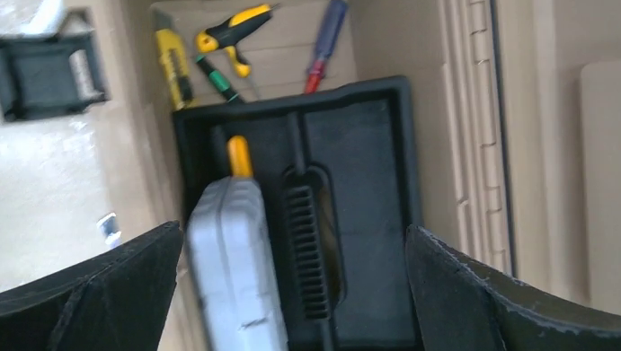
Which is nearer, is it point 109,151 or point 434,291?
point 434,291

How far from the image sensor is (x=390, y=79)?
30.2 cm

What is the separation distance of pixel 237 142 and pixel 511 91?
9.21 inches

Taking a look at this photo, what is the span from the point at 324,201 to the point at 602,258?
21.0 centimetres

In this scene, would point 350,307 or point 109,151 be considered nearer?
point 109,151

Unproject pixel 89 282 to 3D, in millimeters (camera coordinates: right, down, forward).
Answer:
(-49, 24, 86)

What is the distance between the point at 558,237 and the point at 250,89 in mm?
297

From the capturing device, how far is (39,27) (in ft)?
1.048

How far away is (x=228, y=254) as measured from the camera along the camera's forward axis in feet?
0.823

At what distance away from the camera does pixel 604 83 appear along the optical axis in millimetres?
230

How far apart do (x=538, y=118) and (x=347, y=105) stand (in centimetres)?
15.4

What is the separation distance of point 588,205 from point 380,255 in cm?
17.9

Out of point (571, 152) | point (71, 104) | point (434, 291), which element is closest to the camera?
point (434, 291)

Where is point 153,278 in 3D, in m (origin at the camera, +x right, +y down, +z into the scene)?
(-0.048, 0.031, 0.117)

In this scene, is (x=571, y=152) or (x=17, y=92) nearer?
(x=17, y=92)

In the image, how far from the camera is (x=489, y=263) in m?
0.290

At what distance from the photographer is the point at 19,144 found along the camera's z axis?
34.5 centimetres

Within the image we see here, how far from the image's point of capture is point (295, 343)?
40.4 cm

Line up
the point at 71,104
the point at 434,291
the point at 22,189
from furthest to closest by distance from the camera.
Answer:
the point at 22,189 → the point at 71,104 → the point at 434,291

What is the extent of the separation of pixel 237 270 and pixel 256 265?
0.013 m

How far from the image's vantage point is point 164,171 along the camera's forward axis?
0.233 m

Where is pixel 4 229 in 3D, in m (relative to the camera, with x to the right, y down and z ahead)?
(-0.277, 0.049, 0.350)

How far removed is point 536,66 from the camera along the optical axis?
26.2 cm
